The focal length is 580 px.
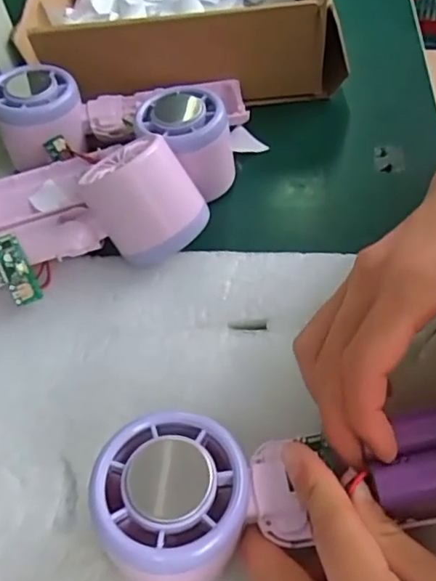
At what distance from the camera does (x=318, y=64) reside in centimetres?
40.9

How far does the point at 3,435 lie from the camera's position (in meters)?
0.286

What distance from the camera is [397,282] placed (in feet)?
0.689

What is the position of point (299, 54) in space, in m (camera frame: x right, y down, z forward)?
(0.058, -0.166, 0.403)

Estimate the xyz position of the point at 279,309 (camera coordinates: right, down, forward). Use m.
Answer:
(0.033, 0.010, 0.310)

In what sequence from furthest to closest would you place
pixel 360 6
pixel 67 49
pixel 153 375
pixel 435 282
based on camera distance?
pixel 360 6 > pixel 67 49 > pixel 153 375 > pixel 435 282

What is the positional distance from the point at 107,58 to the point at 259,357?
241 mm

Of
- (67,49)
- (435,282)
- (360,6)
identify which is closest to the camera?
(435,282)

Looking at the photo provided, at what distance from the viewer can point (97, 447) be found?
27.8cm

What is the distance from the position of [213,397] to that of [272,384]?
1.18 inches

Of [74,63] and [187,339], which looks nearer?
[187,339]

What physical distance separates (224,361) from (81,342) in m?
0.077

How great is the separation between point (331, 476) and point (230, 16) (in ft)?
0.982

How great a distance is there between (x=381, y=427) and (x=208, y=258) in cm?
15.2

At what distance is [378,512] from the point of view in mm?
207

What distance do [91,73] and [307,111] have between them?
156 mm

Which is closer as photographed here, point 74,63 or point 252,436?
point 252,436

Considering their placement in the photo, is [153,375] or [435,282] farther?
[153,375]

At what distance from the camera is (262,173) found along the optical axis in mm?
397

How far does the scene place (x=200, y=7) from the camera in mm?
472

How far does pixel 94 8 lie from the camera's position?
485mm

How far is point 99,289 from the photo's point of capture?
33.3 cm

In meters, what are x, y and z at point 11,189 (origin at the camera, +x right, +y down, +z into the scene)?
(-0.130, -0.065, 0.380)
